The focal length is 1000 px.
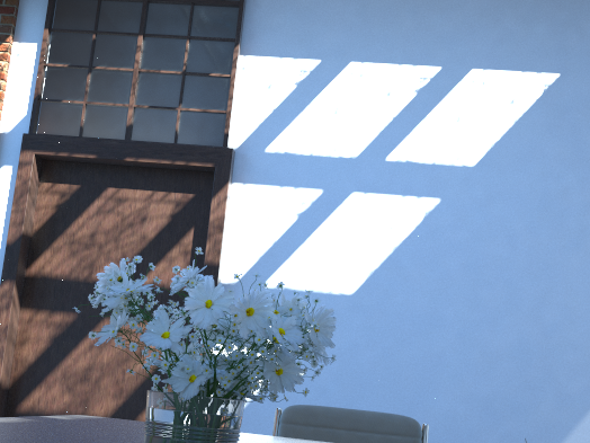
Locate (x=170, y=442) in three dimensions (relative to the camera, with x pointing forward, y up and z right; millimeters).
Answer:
(1174, -260, -146)

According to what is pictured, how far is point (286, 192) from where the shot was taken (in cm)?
631

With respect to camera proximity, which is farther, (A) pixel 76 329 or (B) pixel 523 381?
(A) pixel 76 329

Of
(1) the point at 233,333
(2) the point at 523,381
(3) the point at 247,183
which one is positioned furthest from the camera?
(3) the point at 247,183

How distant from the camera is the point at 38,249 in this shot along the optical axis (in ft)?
21.3

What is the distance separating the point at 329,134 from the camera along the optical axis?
6351 mm

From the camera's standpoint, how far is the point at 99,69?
6554mm

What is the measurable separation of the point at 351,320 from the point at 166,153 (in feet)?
5.19

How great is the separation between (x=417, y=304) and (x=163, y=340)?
506 cm

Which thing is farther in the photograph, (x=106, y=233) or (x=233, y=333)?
(x=106, y=233)

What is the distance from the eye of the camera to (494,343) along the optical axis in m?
6.01

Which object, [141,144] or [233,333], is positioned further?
[141,144]

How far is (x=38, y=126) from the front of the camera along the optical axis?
6.53 meters

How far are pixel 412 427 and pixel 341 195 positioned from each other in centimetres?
286

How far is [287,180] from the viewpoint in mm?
6327

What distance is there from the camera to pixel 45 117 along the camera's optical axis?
6536 millimetres

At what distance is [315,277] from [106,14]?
2255mm

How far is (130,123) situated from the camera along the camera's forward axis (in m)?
6.44

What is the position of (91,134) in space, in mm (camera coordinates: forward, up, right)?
(6483, 565, -1324)

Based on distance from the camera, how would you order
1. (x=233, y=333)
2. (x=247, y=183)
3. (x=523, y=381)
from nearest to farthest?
(x=233, y=333) < (x=523, y=381) < (x=247, y=183)

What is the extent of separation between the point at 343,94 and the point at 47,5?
2.08 metres

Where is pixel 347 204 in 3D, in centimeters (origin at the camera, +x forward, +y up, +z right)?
(626, 11, 33)

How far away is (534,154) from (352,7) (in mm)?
1506
